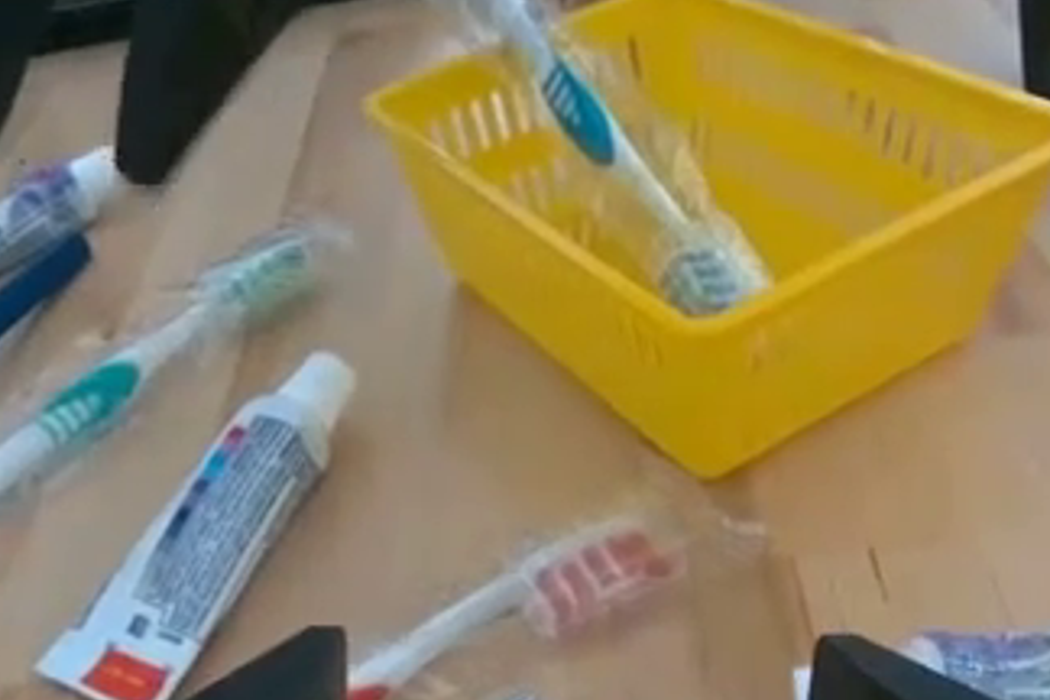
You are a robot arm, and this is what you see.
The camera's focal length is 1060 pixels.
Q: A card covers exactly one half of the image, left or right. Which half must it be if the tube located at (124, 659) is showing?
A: right
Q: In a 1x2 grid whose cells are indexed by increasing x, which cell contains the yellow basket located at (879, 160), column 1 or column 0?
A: column 1
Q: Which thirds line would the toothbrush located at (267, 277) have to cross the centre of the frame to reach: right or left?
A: right
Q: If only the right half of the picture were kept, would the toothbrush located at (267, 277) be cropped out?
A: yes
